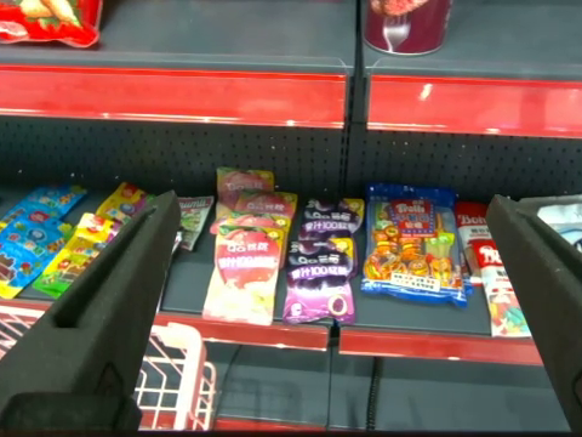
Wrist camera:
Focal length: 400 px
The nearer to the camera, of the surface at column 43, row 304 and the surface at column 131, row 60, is the surface at column 131, row 60.
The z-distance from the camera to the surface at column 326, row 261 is 67.2 cm.
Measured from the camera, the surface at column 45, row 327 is 8.5 cm away.
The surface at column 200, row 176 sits 82.6 cm from the camera.
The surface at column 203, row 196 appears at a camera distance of 85.5 cm.
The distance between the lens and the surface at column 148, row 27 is 40.4 cm.
